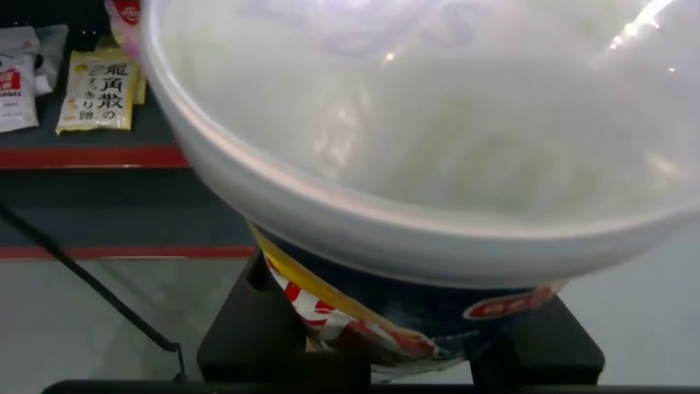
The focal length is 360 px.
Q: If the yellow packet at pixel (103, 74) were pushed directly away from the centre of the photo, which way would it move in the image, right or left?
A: Left
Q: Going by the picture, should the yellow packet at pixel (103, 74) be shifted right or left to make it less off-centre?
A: Right
